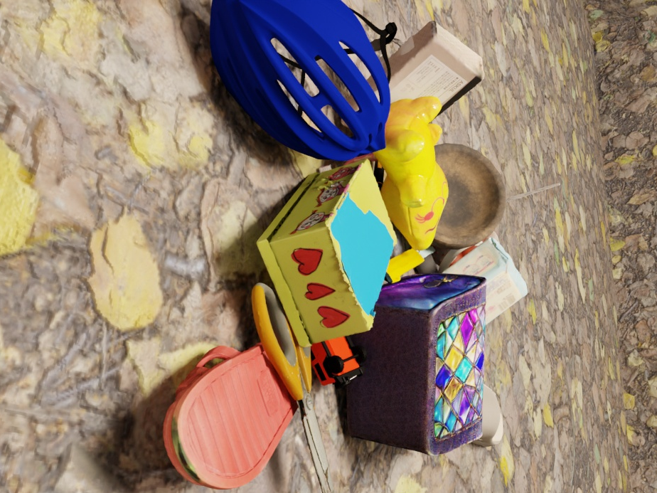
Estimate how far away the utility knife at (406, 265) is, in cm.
90.5
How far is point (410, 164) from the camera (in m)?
0.794
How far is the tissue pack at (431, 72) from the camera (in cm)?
83.5
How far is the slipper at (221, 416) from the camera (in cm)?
57.6
